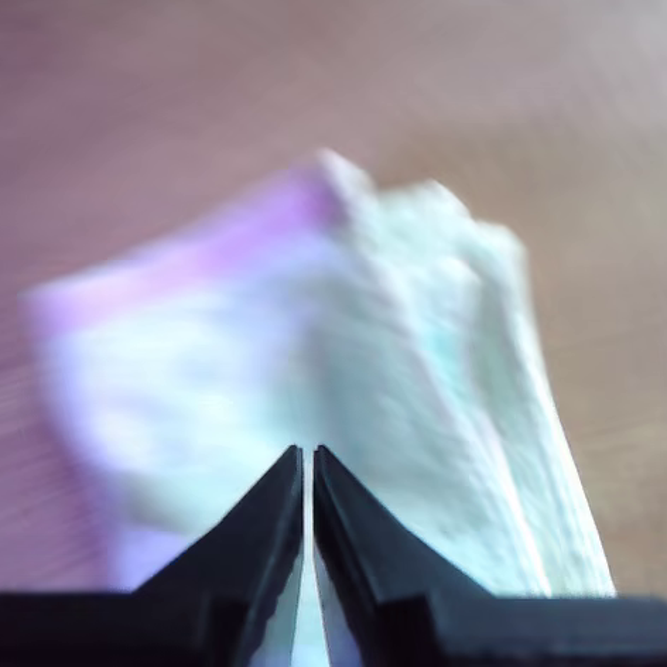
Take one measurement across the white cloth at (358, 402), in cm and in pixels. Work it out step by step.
Physical size ≈ 13.6 cm
Opposite edges: (91, 475), (540, 354)
Size in the image = sqrt((540 - 91)^2 + (475 - 354)^2) = 465 px
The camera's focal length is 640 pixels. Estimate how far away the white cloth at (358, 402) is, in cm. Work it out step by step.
Depth = focal length * physical size / size in the image = 640 * 13.6 / 465 = 18.7 cm
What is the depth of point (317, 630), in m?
0.175
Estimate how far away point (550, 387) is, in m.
0.177
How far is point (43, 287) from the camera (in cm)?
20.5
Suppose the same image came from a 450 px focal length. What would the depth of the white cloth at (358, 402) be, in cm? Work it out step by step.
Depth = focal length * physical size / size in the image = 450 * 13.6 / 465 = 13.2 cm
